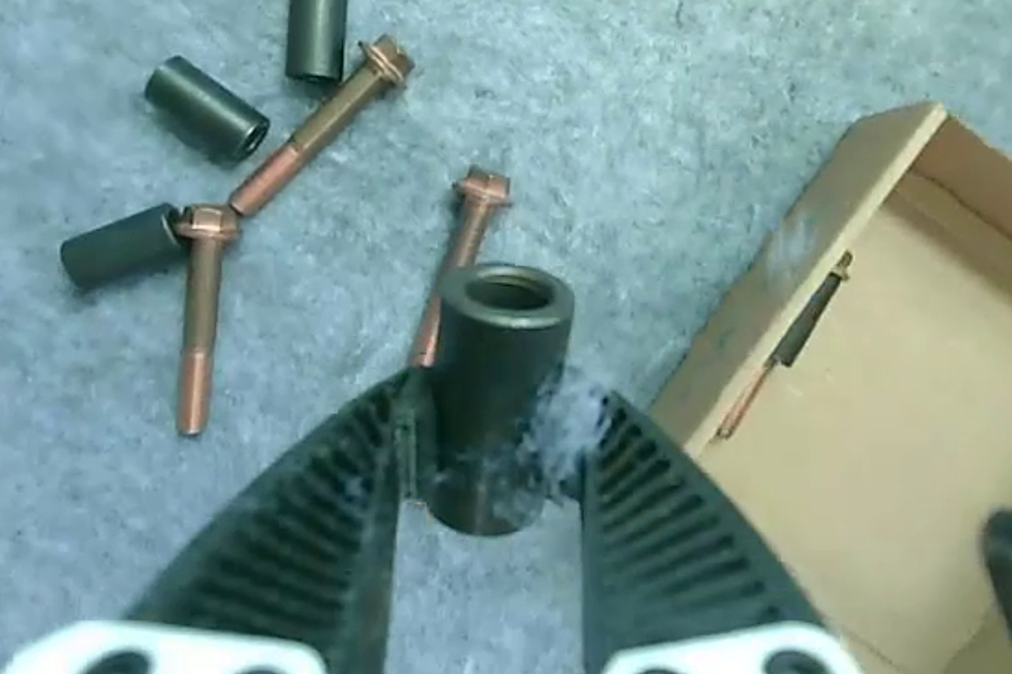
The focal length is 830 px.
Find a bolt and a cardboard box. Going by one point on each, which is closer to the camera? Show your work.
Bolt: pixel (209, 226), depth ≈ 25.8 cm
Cardboard box: pixel (940, 401), depth ≈ 29.2 cm
Comparison: 25.8 < 29.2
Answer: bolt
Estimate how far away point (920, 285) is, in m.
0.290
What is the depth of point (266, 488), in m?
0.096
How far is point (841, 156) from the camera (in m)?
0.277
